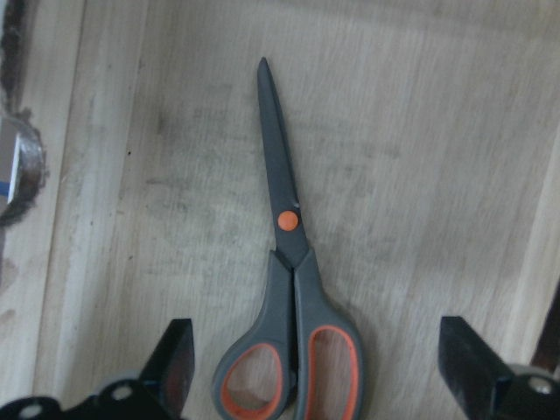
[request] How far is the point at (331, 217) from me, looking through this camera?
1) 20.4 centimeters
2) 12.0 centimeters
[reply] 1) 20.4 centimeters
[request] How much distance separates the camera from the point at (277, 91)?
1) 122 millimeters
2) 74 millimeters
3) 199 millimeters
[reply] 3) 199 millimeters
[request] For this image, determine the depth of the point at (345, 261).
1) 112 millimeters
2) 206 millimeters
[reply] 2) 206 millimeters
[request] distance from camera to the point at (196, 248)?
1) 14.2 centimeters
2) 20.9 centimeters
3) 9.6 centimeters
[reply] 2) 20.9 centimeters
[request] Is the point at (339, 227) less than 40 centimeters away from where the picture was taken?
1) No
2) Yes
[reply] 2) Yes
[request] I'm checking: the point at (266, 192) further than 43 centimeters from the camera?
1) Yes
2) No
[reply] 2) No
